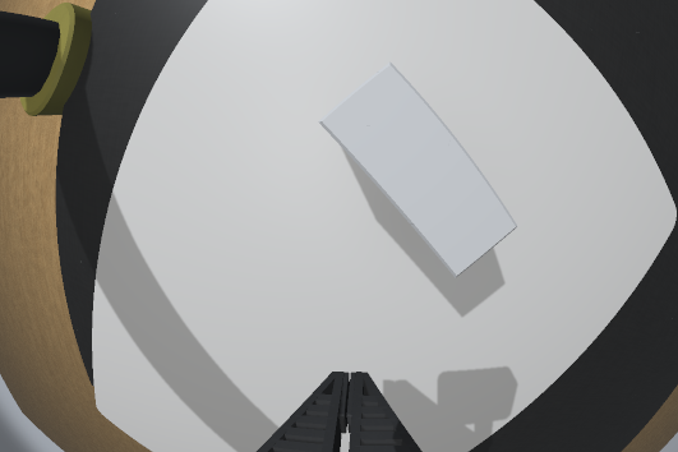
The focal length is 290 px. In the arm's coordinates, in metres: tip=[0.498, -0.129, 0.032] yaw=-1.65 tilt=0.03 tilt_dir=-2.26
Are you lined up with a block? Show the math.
Block: pixel (420, 167)
Spot straight below the gripper: (354, 318)
Error right in the image ≈ 0.025 m
Error up in the image ≈ 0.085 m
Image right, in the arm's axes = (cos(yaw), sin(yaw)) = (cos(-1.65), sin(-1.65)) = (-0.079, -0.997)
Image up, in the arm's axes = (-sin(yaw), cos(yaw)) = (0.997, -0.079)
Move = error right × image right + error up × image up = 0.025 × (-0.079, -0.997) + 0.085 × (0.997, -0.079) = (0.083, -0.032) m
Target = tip + move = (0.498, -0.129) + (0.083, -0.032) = (0.581, -0.161) m
Distance to move = √(0.083² + (-0.032)²) = 0.089 m
Lined up (within 0.02 m)? 0.089 ≥ 0.02, so no
